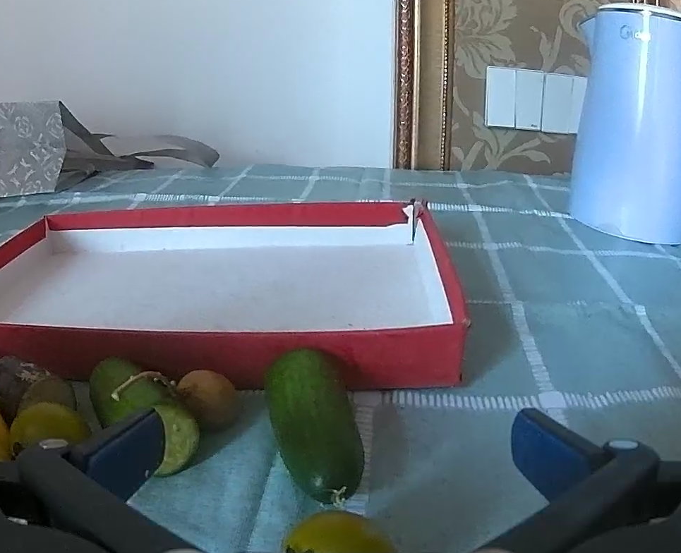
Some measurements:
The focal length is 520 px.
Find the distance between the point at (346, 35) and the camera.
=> Maybe 78 cm.
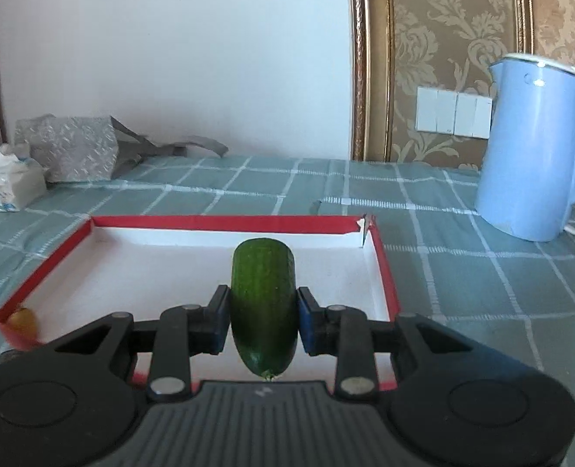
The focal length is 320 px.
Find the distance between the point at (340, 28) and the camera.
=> Maybe 61 cm.
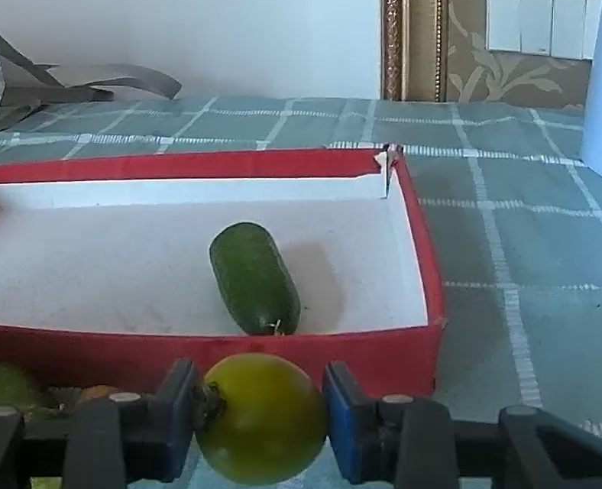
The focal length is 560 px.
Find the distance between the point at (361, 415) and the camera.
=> Maybe 10 cm.
